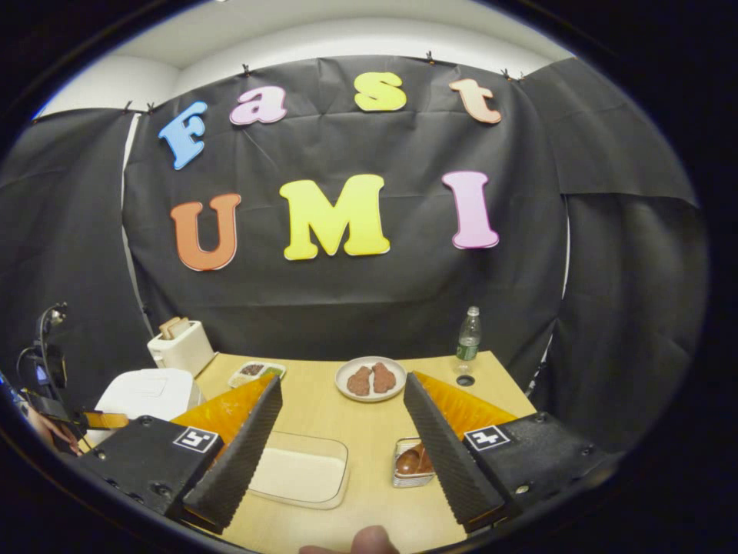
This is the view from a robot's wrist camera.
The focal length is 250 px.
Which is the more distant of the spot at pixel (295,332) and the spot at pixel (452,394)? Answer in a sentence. Comparing the spot at pixel (295,332) with the spot at pixel (452,394), the object at greater depth is the spot at pixel (295,332).
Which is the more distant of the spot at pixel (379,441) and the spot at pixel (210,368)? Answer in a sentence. Comparing the spot at pixel (379,441) with the spot at pixel (210,368), the object at greater depth is the spot at pixel (210,368).
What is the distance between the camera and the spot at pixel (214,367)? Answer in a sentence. From the viewpoint of this photo, the spot at pixel (214,367) is 684 mm away.
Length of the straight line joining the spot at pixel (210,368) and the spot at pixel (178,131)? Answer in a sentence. The spot at pixel (210,368) and the spot at pixel (178,131) are 1108 mm apart.
